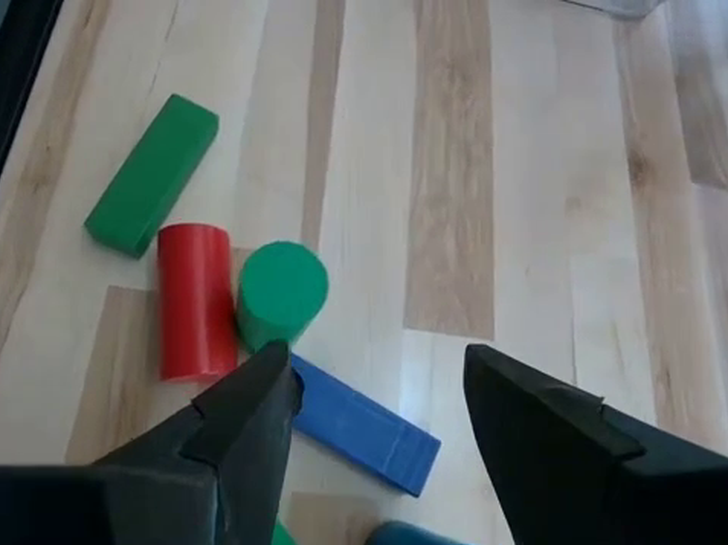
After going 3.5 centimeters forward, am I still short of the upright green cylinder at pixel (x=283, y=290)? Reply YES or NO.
YES

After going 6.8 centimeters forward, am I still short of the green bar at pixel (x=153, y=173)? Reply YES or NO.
YES

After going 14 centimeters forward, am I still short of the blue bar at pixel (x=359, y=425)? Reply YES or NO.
NO

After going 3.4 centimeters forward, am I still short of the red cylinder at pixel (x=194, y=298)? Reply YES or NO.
YES

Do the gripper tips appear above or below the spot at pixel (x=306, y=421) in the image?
above

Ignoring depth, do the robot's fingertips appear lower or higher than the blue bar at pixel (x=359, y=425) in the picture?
higher

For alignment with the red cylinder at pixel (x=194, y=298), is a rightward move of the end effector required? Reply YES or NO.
NO

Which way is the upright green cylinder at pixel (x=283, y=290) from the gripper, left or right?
left

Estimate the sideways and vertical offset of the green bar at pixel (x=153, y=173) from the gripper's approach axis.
9.0 centimeters left and 2.2 centimeters up

